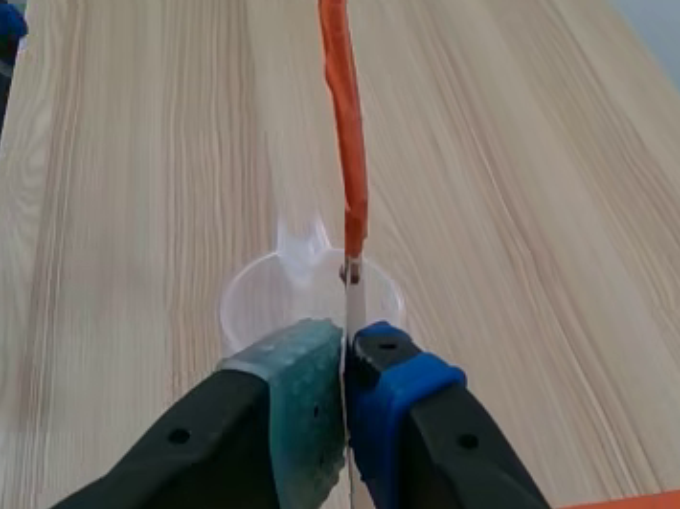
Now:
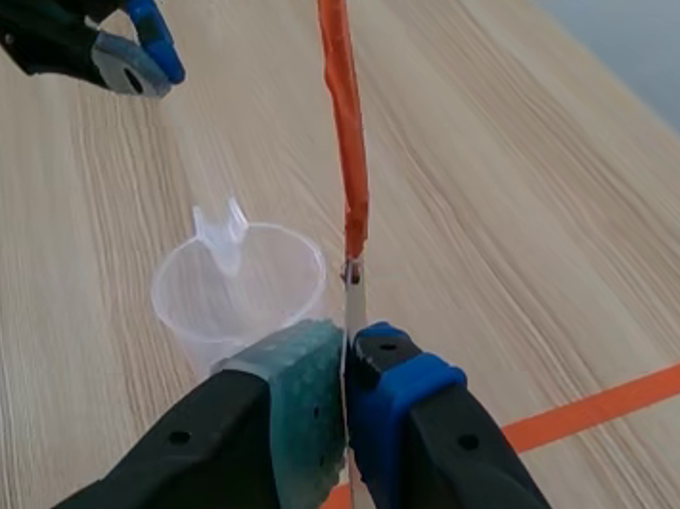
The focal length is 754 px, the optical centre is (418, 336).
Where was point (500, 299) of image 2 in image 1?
[570, 370]
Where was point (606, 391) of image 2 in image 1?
[664, 492]
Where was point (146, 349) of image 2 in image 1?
[199, 350]
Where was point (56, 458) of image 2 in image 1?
[89, 448]
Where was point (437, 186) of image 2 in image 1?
[523, 234]
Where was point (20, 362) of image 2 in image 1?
[70, 338]
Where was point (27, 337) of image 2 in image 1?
[82, 313]
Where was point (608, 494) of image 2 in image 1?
out of view
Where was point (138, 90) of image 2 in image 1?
moved
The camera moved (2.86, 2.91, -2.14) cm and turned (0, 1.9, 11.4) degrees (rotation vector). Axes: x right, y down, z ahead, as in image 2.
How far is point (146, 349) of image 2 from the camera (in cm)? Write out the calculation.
Match in image 1: (199, 350)
Lens distortion: small
Without the rotation = (199, 350) rotated by (0, -1.9, -11.4) degrees = (179, 396)
Disparity in y = 396 - 349 = 47 px
Pixels from centre = 396 - 336 = 60 px
Depth = (focal length * move down - pixels from centre * move ahead) / disparity = (754 * 2.91 - 60 * (-2.14)) / 47 = (2194.14 - (-128.4)) / 47 = 2322.54 / 47 = 49.4 cm
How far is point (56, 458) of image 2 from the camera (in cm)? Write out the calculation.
Match in image 1: (89, 448)
Lens distortion: small
Without the rotation = (89, 448) rotated by (0, -1.9, -11.4) degrees = (88, 516)
Disparity in y = 516 - 458 = 58 px
Pixels from centre = 516 - 336 = 180 px
Depth = (focal length * move down - pixels from centre * move ahead) / disparity = (754 * 2.91 - 180 * (-2.14)) / 58 = (2194.14 - (-385.2)) / 58 = 2579.34 / 58 = 44.5 cm
